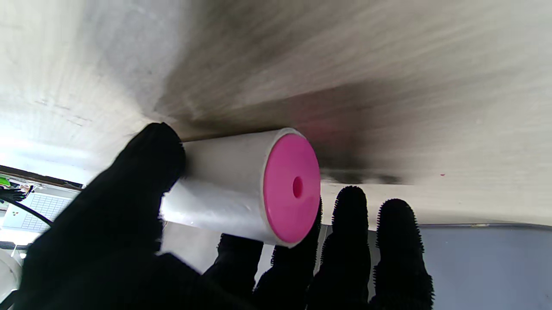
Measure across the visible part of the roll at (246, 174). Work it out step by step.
Physical size ≈ 3.8 cm
Endpoints: (233, 234), (256, 133)
Size in the image = √((256 − 233)² + (234 − 133)²) = 104 px
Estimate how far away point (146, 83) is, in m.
0.08
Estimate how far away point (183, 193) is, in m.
0.09
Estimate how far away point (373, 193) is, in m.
0.18
